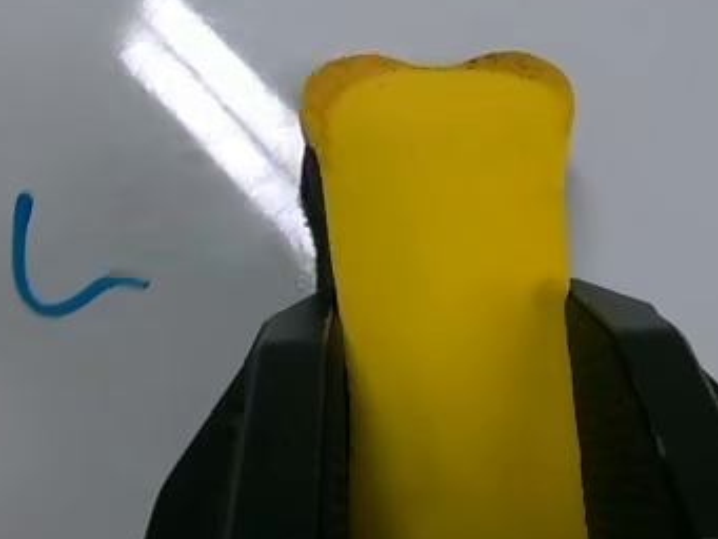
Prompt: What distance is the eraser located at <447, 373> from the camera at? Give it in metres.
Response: Looks like 0.092 meters.

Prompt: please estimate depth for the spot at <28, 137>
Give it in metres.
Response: It's 0.127 meters away.

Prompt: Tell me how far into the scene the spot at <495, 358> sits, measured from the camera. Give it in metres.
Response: The camera is 0.093 meters from the spot at <495, 358>.

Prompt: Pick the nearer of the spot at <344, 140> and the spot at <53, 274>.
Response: The nearer one is the spot at <344, 140>.

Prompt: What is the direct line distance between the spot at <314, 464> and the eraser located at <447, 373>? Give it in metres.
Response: They're about 0.028 meters apart.

